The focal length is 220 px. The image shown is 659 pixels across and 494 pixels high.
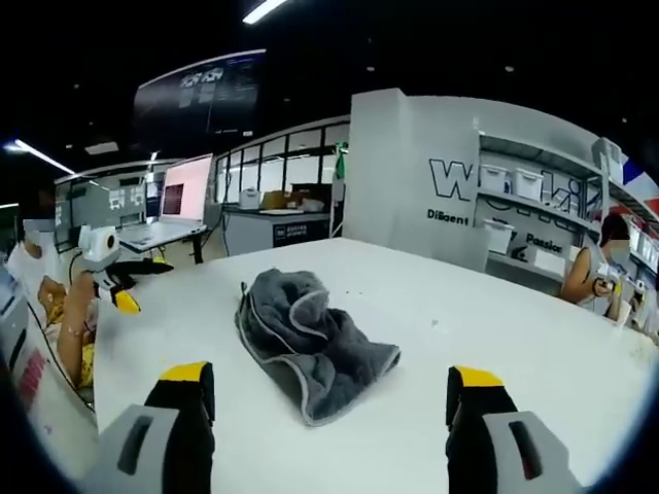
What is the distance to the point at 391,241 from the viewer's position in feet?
8.596

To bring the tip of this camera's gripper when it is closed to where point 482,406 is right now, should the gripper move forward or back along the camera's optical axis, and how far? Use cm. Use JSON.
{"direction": "back", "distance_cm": 7.3}

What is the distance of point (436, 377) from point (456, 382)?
0.807 ft

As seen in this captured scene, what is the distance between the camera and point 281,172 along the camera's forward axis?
13.897 ft

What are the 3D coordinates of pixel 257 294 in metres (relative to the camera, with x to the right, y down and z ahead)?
(-0.120, 0.052, 0.341)

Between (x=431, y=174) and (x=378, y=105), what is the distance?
1238mm

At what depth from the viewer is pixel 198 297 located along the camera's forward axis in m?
0.452

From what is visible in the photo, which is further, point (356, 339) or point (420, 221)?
point (420, 221)

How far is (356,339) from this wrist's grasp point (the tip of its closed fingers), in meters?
0.179

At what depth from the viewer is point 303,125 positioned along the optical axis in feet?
11.614

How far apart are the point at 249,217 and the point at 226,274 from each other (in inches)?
77.47

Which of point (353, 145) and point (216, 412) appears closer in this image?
point (216, 412)

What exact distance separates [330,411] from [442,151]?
8.779 ft

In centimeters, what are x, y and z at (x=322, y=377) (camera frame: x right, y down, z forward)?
(-1.0, 13.8, 23.8)

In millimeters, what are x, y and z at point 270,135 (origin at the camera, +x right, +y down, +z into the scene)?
(-1378, -2907, 4167)

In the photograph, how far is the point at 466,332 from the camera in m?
0.378

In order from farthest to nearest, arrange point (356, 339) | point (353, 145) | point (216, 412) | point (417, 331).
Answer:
point (353, 145)
point (417, 331)
point (356, 339)
point (216, 412)

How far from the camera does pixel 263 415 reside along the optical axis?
0.203 meters

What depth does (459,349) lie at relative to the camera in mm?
329

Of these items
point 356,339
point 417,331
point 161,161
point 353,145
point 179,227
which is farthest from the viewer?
point 161,161

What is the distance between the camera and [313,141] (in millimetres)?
3603

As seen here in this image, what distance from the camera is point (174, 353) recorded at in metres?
0.266

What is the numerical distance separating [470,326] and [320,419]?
38.0 centimetres

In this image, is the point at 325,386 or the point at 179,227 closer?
the point at 325,386

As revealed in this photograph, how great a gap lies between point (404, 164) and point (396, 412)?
2.671 metres

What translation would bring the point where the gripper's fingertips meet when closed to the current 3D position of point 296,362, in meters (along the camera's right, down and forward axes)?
(-0.052, 0.061, 0.105)

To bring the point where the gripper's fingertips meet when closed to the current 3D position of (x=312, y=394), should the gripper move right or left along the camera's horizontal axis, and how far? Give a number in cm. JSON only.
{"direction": "left", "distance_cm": 3.2}
